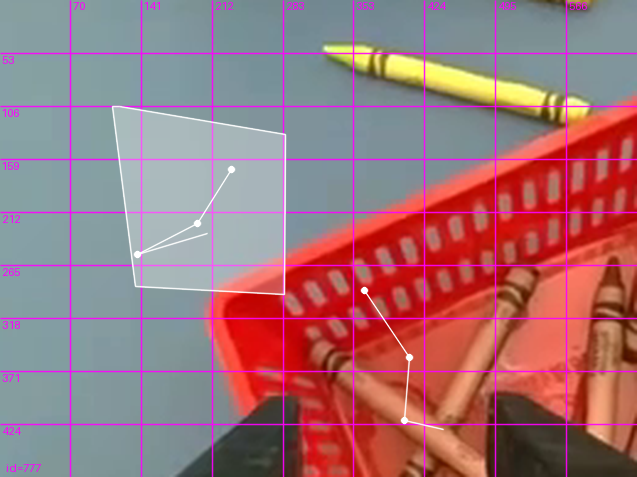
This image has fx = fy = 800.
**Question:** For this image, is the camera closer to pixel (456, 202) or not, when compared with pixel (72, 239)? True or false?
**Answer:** true

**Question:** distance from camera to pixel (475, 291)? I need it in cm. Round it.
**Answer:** 25 centimetres

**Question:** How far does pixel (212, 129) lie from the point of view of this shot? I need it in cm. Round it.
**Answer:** 29 centimetres

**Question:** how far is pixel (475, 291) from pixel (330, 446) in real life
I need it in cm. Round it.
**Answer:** 6 centimetres

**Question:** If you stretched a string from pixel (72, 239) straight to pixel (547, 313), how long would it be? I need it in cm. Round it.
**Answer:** 17 centimetres

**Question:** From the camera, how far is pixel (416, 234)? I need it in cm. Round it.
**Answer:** 21 centimetres

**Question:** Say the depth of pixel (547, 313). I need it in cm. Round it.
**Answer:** 24 centimetres

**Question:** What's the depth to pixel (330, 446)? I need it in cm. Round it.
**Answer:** 23 centimetres

